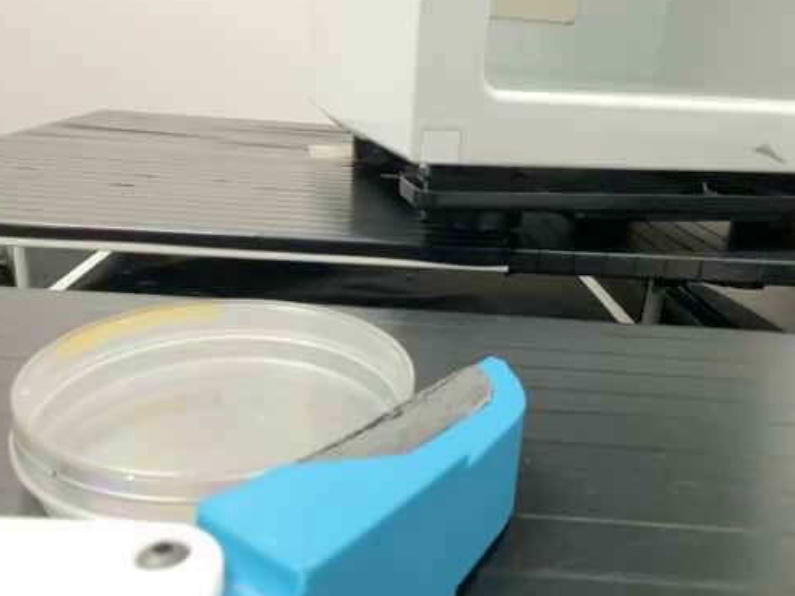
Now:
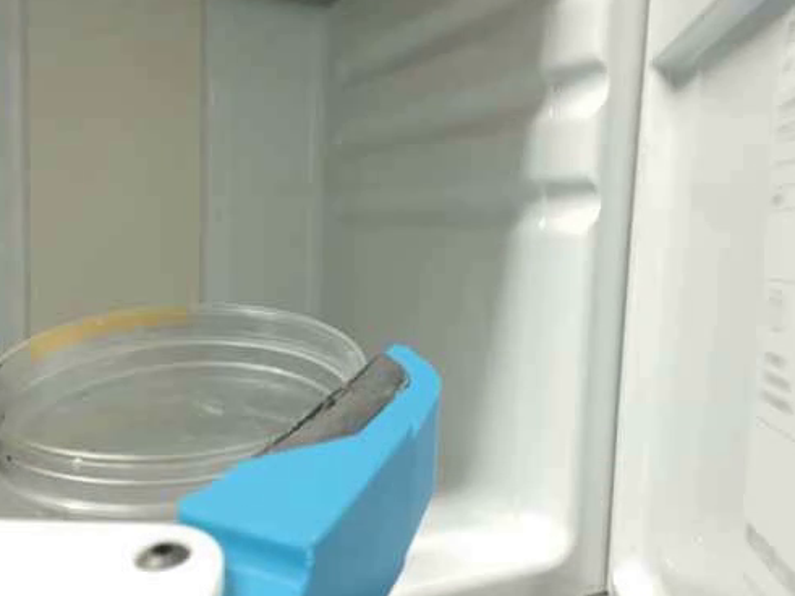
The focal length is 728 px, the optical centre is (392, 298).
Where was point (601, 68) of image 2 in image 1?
out of view
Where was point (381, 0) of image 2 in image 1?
out of view
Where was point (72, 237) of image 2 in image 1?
out of view
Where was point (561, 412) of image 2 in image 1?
out of view
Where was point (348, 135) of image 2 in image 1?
out of view
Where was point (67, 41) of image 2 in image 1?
out of view
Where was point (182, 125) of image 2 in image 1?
out of view
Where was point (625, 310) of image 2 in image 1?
out of view
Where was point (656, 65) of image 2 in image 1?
out of view
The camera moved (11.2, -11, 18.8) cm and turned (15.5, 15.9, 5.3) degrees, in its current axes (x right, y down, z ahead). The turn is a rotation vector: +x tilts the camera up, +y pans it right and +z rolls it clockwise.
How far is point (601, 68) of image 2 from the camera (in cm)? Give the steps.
In image 1: out of view, so can't triangulate
Depth ~ 27.4 cm
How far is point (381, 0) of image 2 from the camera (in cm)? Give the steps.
In image 1: out of view, so can't triangulate
Depth ~ 43.8 cm
